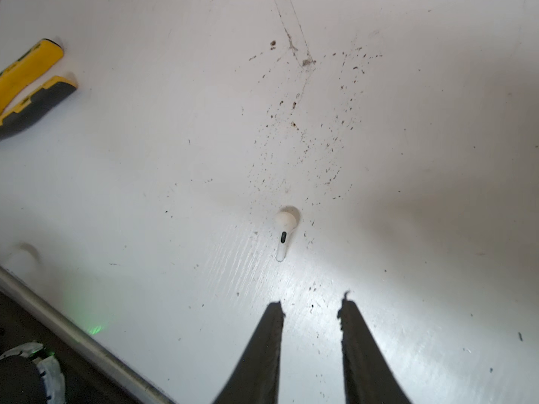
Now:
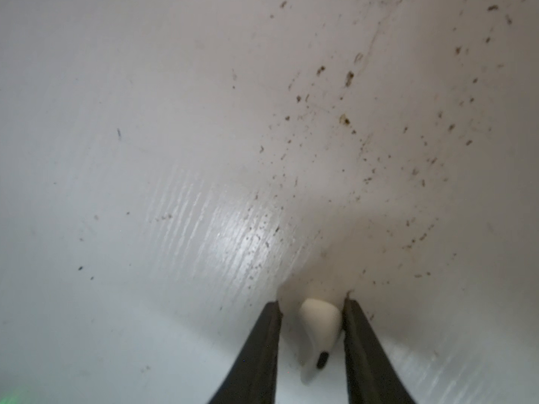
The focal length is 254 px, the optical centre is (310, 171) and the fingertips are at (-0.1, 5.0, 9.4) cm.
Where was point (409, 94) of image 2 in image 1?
[322, 109]
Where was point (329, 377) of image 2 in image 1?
[293, 253]
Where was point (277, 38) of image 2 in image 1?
[261, 91]
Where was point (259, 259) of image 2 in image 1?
[255, 197]
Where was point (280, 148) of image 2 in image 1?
[264, 140]
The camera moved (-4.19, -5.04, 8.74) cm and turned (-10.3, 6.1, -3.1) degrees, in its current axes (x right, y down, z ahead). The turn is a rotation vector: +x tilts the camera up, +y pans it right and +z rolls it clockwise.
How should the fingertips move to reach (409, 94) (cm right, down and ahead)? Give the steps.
In image 1: (322, 109)
Lens distortion: small
Corrected for the turn = (322, 109) rotated by (10.3, -6.1, 3.1) degrees = (300, 58)
Parallax in x = 300 - 409 = -109 px
Pixels from centre = 300 - 310 = -10 px
Depth = (focal length × move right - pixels from centre × move ahead) / parallax = (254 × (-4.19) - (-10) × 8.74) / (-109) = (-1064.26 - (-87.4)) / (-109) = -976.86 / (-109) = 9.0 cm
Right of the camera = (x - centre x) × depth / focal length = (409 - 310) × 9.0 / 254 = 3.5 cm
Down from the camera = (y - centre y) × depth / focal length = (94 - 171) × 9.0 / 254 = -2.7 cm
Offset = (right, down, depth) - fingertips = (3.5, -2.7, 9.0) - (-0.1, 5.0, 9.4) = (3.6, -7.7, -0.4) cm
If I closed now, would that point be between the fingertips? no
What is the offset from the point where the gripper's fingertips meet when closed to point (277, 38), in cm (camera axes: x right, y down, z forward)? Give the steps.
In image 1: (261, 91)
Lens distortion: small
Corrected for the turn = (261, 91) rotated by (10.3, -6.1, 3.1) degrees = (233, 30)
Parallax in x = 233 - 277 = -44 px
Pixels from centre = 233 - 310 = -77 px
Depth = (focal length × move right - pixels from centre × move ahead) / parallax = (254 × (-4.19) - (-77) × 8.74) / (-44) = (-1064.26 - (-672.98)) / (-44) = -391.28 / (-44) = 8.9 cm
Right of the camera ≈ -1.1 cm
Down from the camera ≈ -4.3 cm
Offset = (right, down, depth) - fingertips = (-1.1, -4.3, 8.9) - (-0.1, 5.0, 9.4) = (-1.0, -9.3, -0.5) cm
If I closed now, would that point be between the fingertips? no
